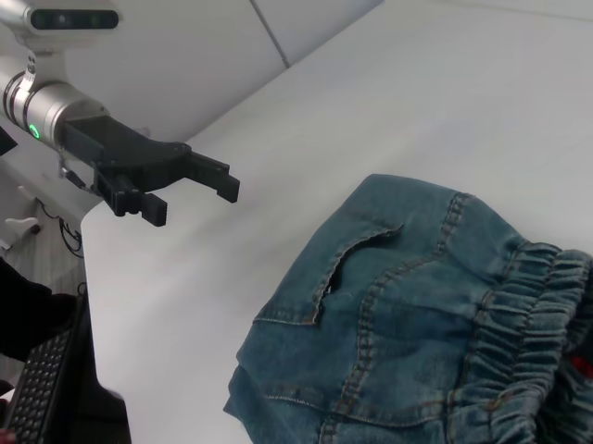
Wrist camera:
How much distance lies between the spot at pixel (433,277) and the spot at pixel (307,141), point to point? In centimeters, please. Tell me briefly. The spot at pixel (433,277) and the spot at pixel (307,141) are 32.9 cm apart.
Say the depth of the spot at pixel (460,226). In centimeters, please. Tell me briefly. The spot at pixel (460,226) sits 39.7 cm from the camera.
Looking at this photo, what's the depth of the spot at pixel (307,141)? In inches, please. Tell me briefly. Along the camera's viewing axis, the spot at pixel (307,141) is 26.2 in out.
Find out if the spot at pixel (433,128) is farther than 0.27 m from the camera Yes.
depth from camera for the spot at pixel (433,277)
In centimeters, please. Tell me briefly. The depth of the spot at pixel (433,277) is 37.7 cm.
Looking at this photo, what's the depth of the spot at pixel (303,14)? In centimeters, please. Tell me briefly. From the lens, the spot at pixel (303,14) is about 85.0 cm away.
